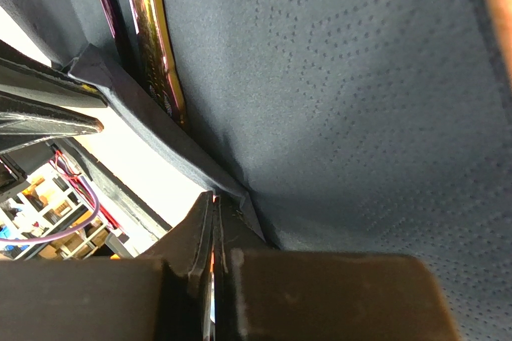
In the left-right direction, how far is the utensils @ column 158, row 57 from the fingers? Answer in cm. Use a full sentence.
The sideways correction needed to align the end effector with the utensils @ column 158, row 57 is 1.7 cm to the left.
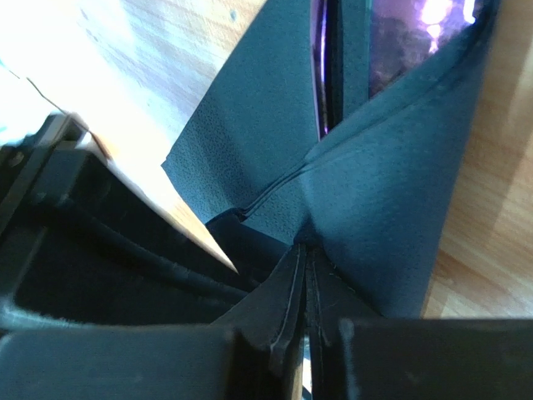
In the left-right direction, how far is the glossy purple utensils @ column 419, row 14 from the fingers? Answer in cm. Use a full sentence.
The sideways correction needed to align the end effector with the glossy purple utensils @ column 419, row 14 is 2.0 cm to the right.
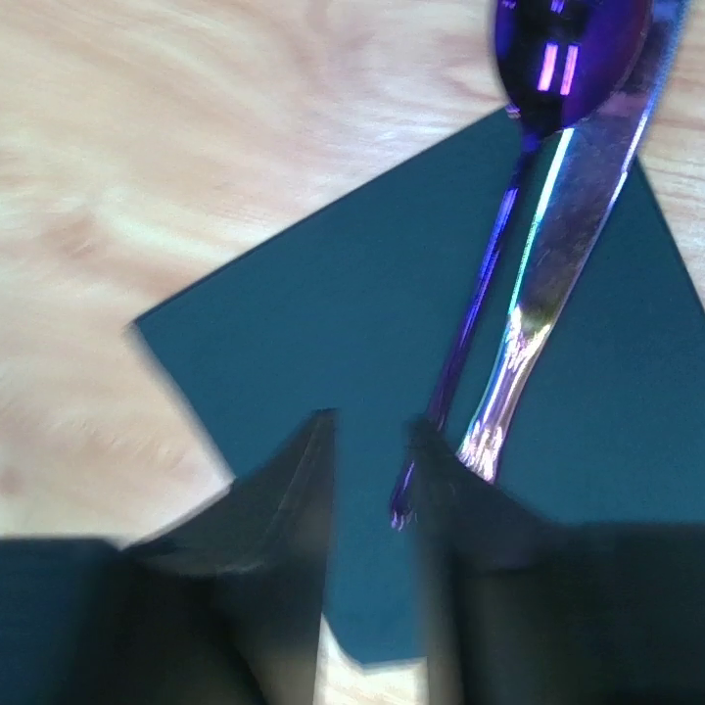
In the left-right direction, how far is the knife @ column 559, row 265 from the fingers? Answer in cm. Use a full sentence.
The sideways correction needed to align the end effector with the knife @ column 559, row 265 is 5.8 cm to the right.
